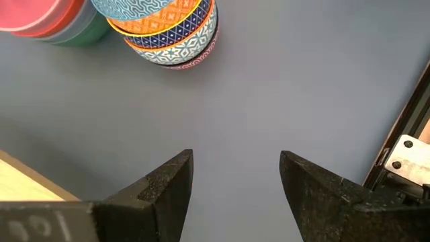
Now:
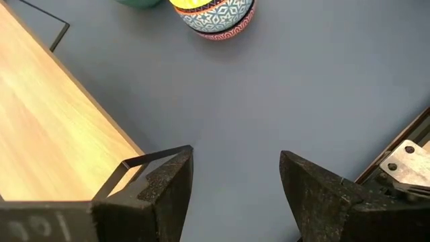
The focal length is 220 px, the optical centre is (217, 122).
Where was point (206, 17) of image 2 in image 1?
[174, 52]
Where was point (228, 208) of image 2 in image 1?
out of view
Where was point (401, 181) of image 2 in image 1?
[408, 177]
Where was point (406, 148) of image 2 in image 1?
[405, 143]
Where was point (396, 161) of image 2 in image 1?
[399, 158]
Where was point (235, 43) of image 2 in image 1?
[205, 67]
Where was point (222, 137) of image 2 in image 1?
[215, 174]
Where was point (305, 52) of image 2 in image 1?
[282, 65]
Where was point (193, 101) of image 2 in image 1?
[173, 141]
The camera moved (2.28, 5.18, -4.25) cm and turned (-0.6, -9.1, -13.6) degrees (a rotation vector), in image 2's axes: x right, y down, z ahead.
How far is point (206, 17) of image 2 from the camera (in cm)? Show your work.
In image 1: (174, 52)
Lens distortion: small
With the camera's turn undone = (174, 52) rotated by (0.6, 9.1, 13.6) degrees = (227, 46)
Disparity in y = 46 − 17 = 29 px
Pixels from centre = 46 − 122 = -76 px
Depth = (focal length × move down − pixels from centre × move ahead) / disparity = (220 × 5.18 − (-76) × (-4.25)) / 29 = (1139.6 − 323) / 29 = 816.6 / 29 = 28.2 cm
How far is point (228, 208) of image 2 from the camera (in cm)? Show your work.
In image 1: out of view, so can't triangulate
Depth by eye ≈ 35.3 cm
